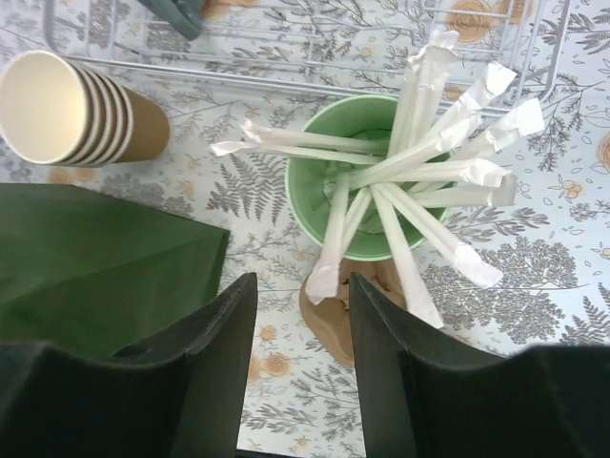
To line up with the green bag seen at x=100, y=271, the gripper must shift left.
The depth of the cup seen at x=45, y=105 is 296 mm.
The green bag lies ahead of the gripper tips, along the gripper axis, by 48 mm.
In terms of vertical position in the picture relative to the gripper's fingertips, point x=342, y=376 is further down.
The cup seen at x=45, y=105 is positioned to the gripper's left.
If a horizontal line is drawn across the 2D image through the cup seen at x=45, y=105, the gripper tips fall below it.
